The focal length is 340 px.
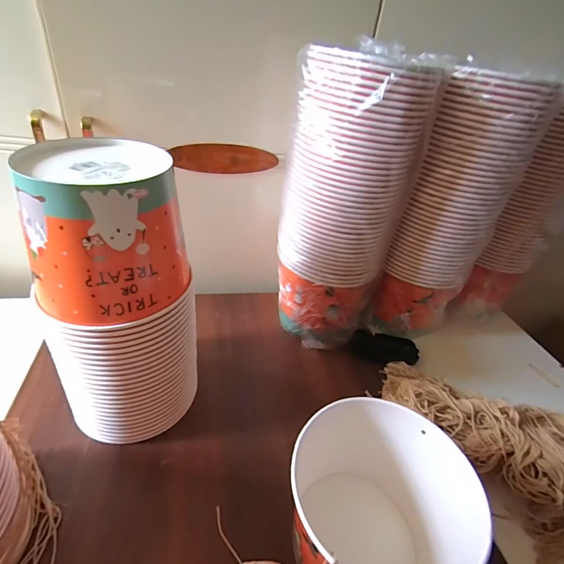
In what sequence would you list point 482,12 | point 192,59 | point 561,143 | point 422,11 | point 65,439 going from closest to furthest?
point 65,439 < point 561,143 < point 192,59 < point 482,12 < point 422,11

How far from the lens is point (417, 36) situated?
1144mm

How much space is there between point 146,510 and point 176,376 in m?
0.143

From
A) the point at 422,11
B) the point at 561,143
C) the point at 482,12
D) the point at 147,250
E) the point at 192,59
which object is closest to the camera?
the point at 147,250

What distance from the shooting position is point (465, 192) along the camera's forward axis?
0.475 meters

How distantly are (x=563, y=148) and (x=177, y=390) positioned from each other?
67.3 cm

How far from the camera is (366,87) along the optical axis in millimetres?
375

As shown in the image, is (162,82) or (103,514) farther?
(162,82)

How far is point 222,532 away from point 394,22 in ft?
4.880

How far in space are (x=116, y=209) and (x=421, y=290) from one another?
483 mm

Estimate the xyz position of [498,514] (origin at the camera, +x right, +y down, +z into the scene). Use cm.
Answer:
(27.0, 29.0, 42.8)

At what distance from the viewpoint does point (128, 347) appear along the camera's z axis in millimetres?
353

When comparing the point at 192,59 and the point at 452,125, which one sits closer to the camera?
the point at 452,125

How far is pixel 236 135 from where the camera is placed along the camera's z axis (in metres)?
0.691

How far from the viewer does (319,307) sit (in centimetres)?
56.0

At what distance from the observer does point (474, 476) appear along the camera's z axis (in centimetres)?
31.2

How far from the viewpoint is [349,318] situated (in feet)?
2.004

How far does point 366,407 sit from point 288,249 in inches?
10.50

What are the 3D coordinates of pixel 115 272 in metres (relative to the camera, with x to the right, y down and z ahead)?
(-0.147, -0.009, 0.305)

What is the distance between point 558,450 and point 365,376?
25.4cm

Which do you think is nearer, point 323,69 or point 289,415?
point 323,69

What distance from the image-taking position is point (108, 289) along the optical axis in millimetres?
309

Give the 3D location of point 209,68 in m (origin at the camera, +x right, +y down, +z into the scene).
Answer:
(-0.136, -0.399, 0.644)
